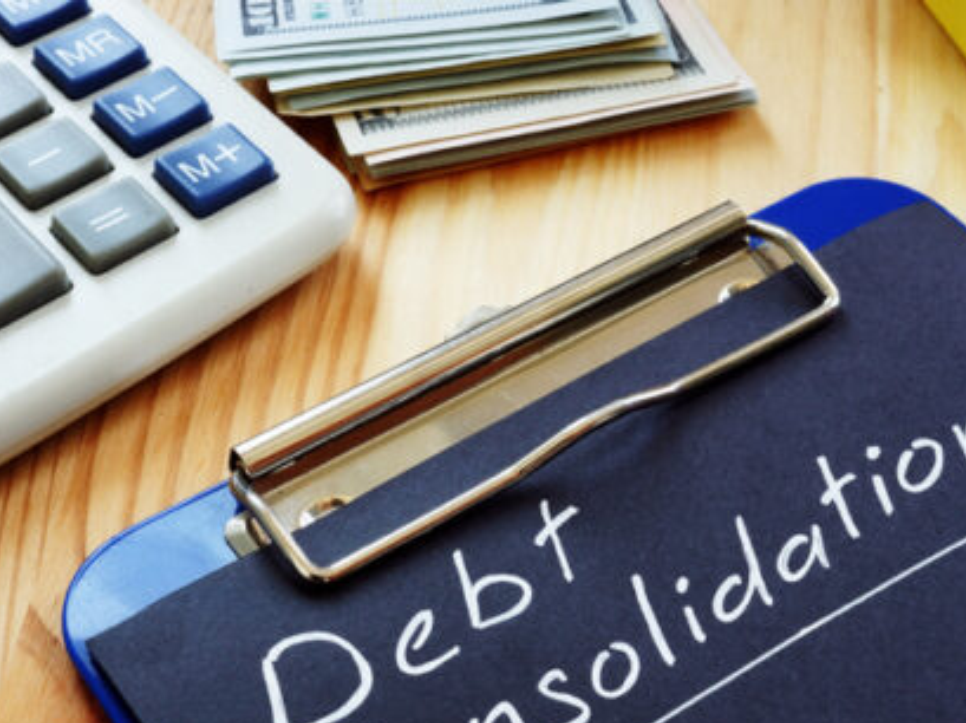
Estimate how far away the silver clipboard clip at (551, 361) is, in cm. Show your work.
Edges: (234, 543), (806, 249)
Actual size ≈ 9.6 cm
Size in pixels = √((806 − 234)² + (543 − 249)²) = 643 px
Focal length ≈ 1770 px
Depth = focal length × actual size ÷ size in pixels = 1770 × 9.6 ÷ 643 = 26.4 cm
